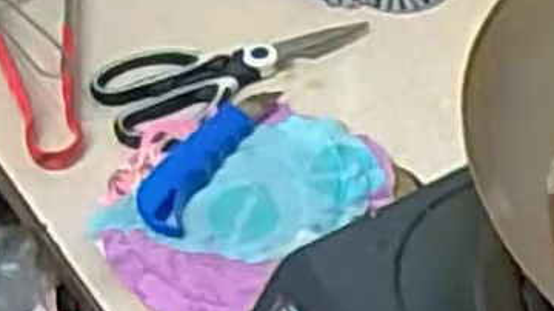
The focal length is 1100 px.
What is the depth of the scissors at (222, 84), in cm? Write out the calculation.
Edges: (117, 140), (365, 21)
True span across the line of sight ≈ 18.8 cm
Span in the image = √((365 - 117)² + (140 - 21)²) = 275 px
Depth = focal length × true span / span in the image = 1100 × 18.8 / 275 = 75.2 cm
